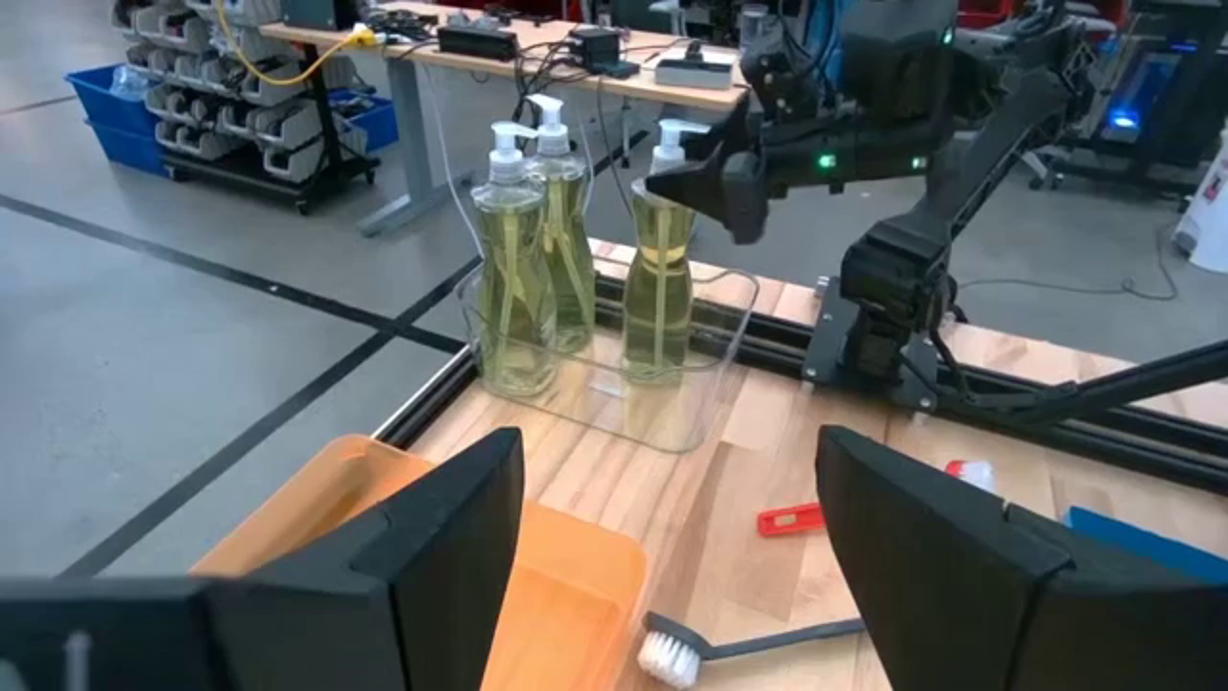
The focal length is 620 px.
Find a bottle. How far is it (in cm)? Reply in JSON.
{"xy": [557, 164], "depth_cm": 55.0}
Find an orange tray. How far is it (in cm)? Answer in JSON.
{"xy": [578, 572], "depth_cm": 43.5}
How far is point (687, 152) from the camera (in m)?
0.501
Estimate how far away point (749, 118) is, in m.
0.462
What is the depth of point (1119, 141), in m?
3.267
